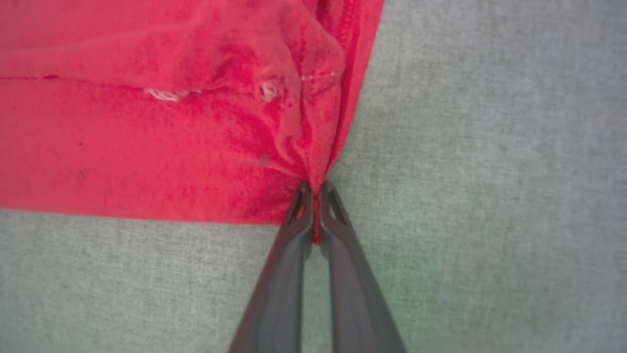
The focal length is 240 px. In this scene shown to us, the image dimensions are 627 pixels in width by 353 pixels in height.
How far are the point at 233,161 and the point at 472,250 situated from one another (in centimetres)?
10.4

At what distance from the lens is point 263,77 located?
3.55 inches

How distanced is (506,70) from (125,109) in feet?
0.52

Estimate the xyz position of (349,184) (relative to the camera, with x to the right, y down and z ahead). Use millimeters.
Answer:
(15, 4, 97)

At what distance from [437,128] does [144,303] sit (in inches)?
5.77

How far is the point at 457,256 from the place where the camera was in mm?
97

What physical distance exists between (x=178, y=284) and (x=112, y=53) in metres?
0.10

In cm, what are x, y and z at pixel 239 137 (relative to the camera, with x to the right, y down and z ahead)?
(-2.9, -1.5, 9.6)

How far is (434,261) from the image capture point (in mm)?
98

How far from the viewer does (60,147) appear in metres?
0.10

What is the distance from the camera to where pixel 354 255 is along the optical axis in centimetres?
6.7

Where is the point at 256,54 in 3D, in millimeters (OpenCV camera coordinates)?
(-20, -45, 89)

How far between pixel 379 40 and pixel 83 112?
12.9 centimetres

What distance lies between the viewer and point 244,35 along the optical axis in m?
0.09

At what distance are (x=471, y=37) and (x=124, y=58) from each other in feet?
0.46

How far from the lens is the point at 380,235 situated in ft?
0.32

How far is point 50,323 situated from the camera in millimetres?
111

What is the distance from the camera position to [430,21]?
0.10 meters
